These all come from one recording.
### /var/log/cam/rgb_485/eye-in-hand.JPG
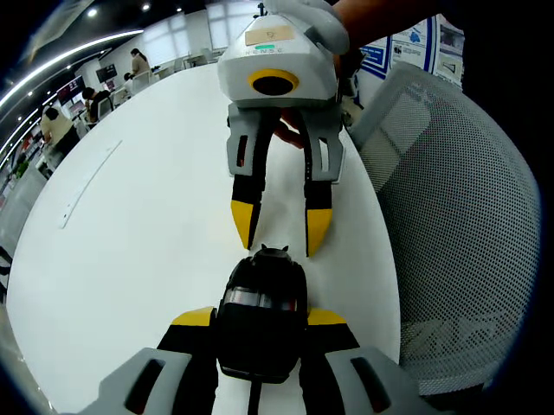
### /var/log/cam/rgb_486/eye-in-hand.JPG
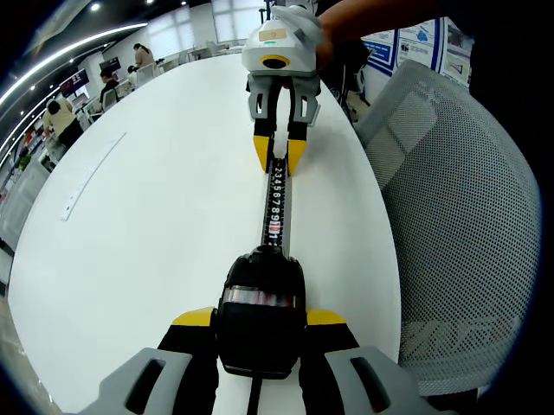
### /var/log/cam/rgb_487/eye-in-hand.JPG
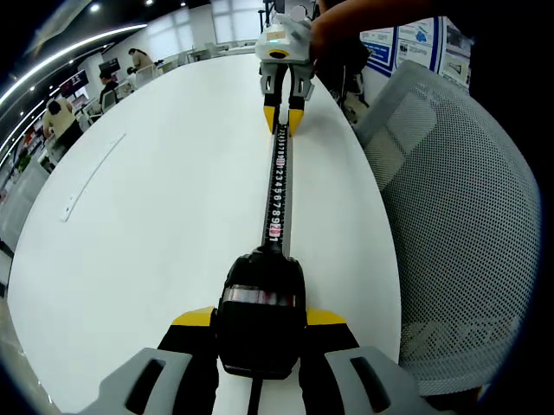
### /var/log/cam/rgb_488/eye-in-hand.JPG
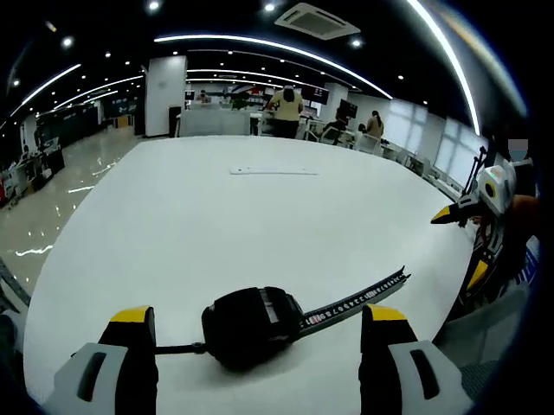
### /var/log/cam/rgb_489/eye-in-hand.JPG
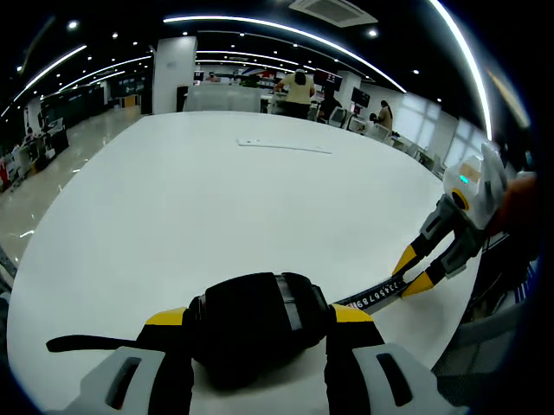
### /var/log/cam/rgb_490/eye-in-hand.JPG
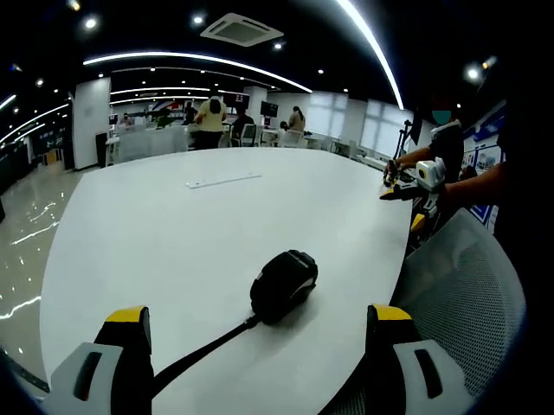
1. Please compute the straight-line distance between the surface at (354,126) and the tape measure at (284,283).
672.7 cm
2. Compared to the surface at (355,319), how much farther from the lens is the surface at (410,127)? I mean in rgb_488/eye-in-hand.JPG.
Around 379.7 cm, I think.
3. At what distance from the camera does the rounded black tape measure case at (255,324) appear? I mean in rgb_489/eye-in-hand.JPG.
I'd estimate 6.8 cm.
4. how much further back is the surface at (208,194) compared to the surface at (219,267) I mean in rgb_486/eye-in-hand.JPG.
Roughly 5.1 cm.
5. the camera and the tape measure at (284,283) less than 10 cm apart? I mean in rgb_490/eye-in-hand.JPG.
no
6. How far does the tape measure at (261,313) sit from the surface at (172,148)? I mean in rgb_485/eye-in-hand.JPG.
approx 35.3 cm
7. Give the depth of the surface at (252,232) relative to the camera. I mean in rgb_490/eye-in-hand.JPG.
Approximately 38.4 cm.
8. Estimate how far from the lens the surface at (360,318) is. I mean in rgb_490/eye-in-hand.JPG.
22.4 cm, roughly.
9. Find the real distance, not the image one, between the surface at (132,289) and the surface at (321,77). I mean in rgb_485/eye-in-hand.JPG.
About 26.4 cm, straight-line.
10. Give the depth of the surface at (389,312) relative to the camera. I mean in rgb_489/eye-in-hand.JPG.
The surface at (389,312) sits about 16.1 cm away.
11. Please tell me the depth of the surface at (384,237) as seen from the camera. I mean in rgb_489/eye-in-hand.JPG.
I'd estimate 26.2 cm.
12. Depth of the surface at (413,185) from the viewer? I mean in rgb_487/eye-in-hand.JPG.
Its depth is about 20.0 cm.
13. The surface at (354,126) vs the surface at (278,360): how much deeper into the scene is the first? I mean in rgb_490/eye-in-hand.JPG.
About 512.5 cm.
